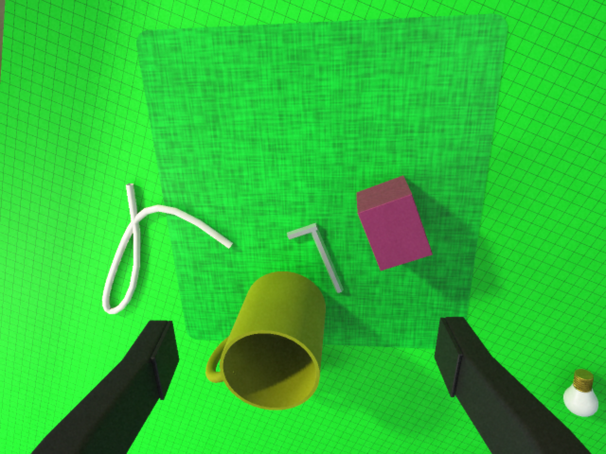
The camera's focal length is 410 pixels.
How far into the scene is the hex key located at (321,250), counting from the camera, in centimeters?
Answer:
40.5 centimeters.
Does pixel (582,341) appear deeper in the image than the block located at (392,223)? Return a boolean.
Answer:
True
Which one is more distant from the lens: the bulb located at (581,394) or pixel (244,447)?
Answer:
Pixel (244,447).
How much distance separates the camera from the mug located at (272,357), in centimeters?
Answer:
42.8 centimeters.
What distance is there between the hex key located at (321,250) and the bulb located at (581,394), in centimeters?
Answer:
31.0 centimeters.
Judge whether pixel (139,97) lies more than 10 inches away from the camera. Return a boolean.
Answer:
True
